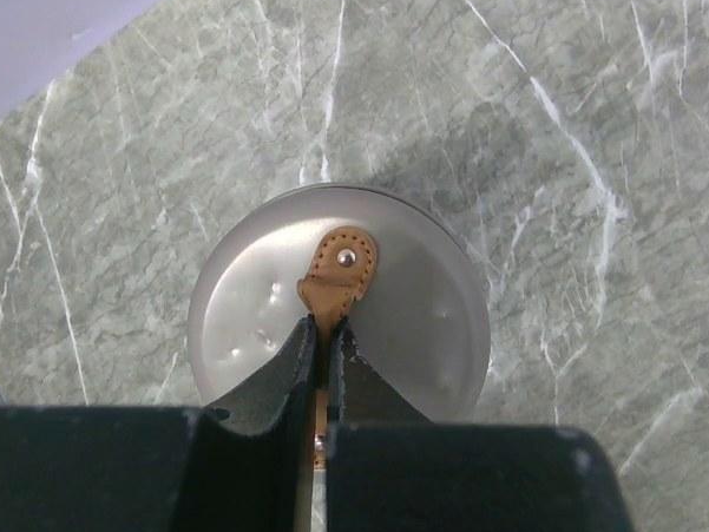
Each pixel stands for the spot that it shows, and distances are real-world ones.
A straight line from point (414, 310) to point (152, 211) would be 24 cm long.
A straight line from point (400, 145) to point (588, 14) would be 13 cm long.
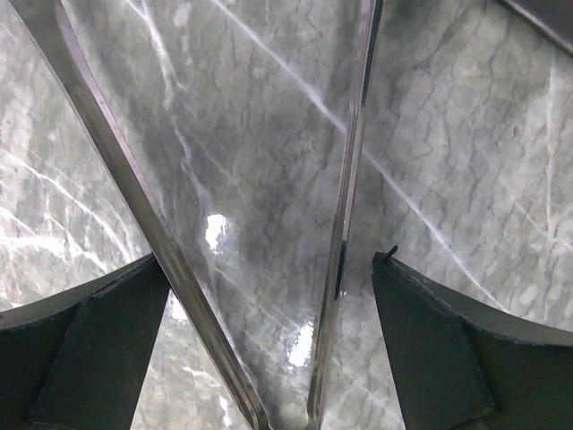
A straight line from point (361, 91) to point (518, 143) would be 7 cm long.
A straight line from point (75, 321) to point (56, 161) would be 9 cm long.
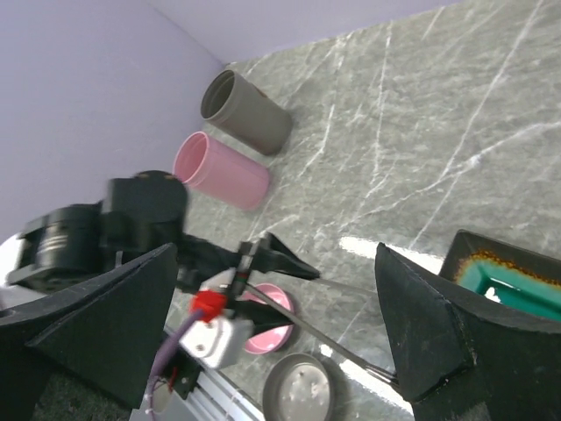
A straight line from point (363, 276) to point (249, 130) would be 35 cm long.
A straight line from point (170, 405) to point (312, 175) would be 54 cm long.
